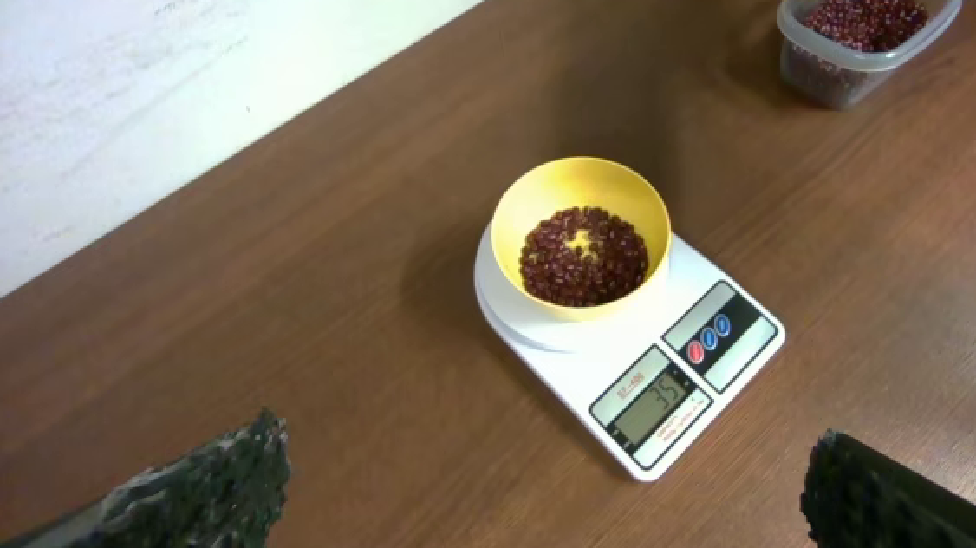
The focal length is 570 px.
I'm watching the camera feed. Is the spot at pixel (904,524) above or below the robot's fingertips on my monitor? The spot at pixel (904,524) appears below the robot's fingertips in the camera image.
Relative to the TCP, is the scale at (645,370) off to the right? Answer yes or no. Yes.
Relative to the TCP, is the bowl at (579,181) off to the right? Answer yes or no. Yes.
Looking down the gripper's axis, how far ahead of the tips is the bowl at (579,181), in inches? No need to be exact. Roughly 13 inches ahead of the tips.
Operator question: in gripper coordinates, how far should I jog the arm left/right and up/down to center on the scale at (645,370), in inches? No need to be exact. The gripper should go 2 inches to the right and 7 inches down.
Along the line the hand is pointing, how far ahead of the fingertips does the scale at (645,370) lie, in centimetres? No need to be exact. Around 25 centimetres to go.
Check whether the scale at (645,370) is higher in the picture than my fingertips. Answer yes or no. Yes.
